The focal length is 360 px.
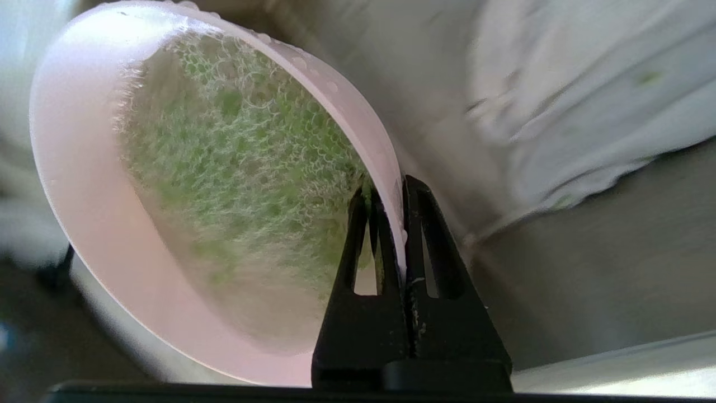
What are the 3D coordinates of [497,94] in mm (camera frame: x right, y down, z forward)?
(137, -108, 360)

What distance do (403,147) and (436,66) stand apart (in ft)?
0.320

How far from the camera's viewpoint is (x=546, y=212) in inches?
14.99

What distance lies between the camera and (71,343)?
37.8cm

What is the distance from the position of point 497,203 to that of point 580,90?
139 millimetres

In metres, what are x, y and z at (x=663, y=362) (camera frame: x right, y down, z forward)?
(0.184, 0.098, 0.216)

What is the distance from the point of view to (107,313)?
412 mm

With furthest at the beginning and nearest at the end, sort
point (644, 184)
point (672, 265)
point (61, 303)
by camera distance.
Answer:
1. point (61, 303)
2. point (644, 184)
3. point (672, 265)

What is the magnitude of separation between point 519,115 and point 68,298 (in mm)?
521

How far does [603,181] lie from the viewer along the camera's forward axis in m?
0.334

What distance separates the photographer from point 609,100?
341 millimetres

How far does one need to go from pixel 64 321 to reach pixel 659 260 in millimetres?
561

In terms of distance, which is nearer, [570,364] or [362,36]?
[570,364]

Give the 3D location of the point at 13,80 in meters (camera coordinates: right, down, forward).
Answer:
(-0.287, -0.101, 0.292)

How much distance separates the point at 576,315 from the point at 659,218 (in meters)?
0.102

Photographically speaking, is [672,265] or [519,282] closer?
[672,265]

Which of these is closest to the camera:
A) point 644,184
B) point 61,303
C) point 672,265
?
point 672,265

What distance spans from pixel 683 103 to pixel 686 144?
0.038 m

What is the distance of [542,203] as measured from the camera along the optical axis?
0.379 meters

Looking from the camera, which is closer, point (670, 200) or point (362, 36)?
point (670, 200)

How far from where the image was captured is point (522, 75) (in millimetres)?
341

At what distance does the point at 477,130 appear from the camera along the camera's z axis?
0.391 metres

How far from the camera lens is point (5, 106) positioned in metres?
0.310
